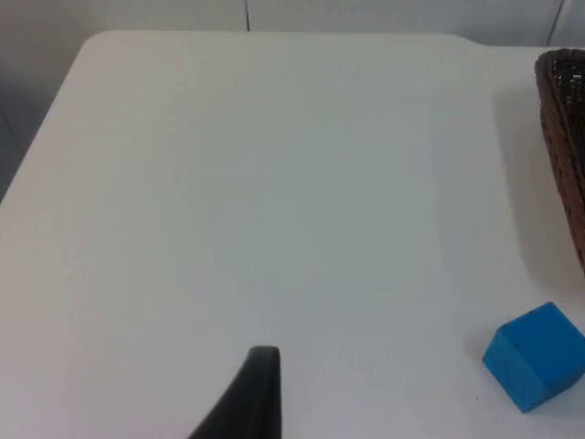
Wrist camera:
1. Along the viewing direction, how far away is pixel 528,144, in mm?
Approximately 605 mm.
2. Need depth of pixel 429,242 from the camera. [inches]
Its depth is about 20.3 in.
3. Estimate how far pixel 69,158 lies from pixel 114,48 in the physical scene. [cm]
Around 21.3 cm.
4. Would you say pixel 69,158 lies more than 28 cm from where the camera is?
yes
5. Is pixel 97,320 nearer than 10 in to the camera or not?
no
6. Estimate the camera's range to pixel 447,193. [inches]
Looks like 21.9 in.
